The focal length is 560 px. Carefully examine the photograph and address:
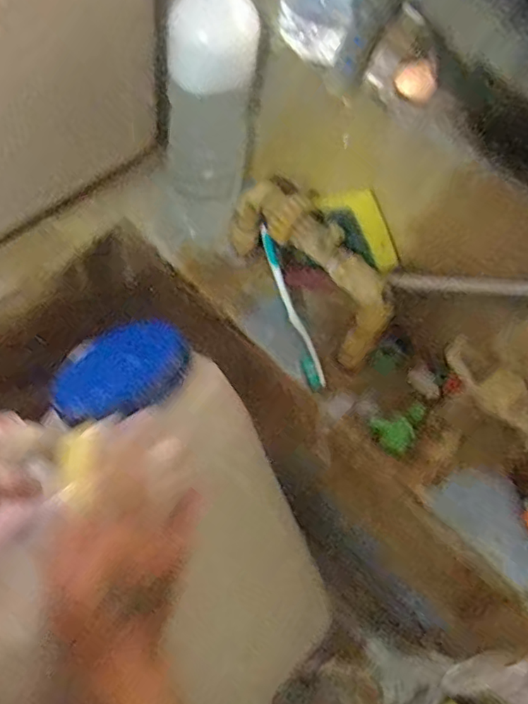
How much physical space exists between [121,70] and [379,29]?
33.1 centimetres

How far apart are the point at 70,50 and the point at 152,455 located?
377mm

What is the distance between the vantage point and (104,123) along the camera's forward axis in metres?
0.594

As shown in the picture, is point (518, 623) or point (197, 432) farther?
point (518, 623)

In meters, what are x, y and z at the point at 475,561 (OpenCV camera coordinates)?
(0.237, 0.238, 0.638)

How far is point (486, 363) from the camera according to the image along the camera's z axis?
37.0 centimetres

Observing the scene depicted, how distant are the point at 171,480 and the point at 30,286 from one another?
12.37 inches

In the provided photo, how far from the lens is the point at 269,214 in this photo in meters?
0.543

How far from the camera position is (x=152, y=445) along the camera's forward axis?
0.391 meters

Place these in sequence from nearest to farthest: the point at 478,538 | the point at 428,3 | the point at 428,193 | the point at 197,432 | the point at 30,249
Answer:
the point at 428,3 → the point at 197,432 → the point at 428,193 → the point at 30,249 → the point at 478,538

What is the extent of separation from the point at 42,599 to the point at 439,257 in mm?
416

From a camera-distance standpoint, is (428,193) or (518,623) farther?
(518,623)

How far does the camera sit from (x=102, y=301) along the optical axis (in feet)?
2.101

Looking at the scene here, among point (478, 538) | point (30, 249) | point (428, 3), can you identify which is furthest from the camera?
point (478, 538)

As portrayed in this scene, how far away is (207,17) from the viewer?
454 millimetres

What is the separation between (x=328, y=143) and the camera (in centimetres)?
54.0

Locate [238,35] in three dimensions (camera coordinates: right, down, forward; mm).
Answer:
(-23, -251, 472)

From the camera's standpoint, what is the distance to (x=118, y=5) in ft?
1.699

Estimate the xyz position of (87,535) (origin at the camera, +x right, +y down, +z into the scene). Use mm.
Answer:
(-118, 123, 354)

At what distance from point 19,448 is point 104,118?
14.48 inches

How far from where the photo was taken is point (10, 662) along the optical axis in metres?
0.339

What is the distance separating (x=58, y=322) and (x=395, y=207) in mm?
374

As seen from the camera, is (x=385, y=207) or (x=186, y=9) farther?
(x=385, y=207)
